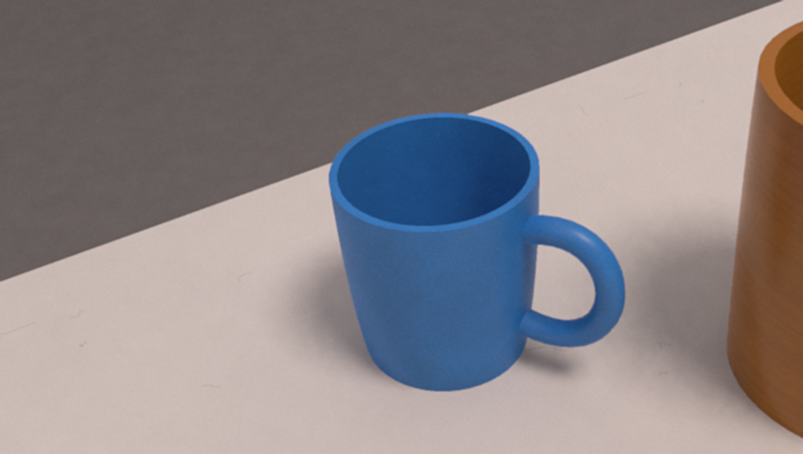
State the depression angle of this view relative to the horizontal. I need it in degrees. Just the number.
37

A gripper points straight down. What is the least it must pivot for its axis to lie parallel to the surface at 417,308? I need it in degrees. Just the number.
2

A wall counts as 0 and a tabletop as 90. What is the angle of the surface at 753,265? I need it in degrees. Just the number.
3

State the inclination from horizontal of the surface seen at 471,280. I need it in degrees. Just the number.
89

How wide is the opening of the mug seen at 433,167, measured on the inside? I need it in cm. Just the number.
6.6

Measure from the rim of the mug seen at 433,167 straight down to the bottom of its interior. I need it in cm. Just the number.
7.4

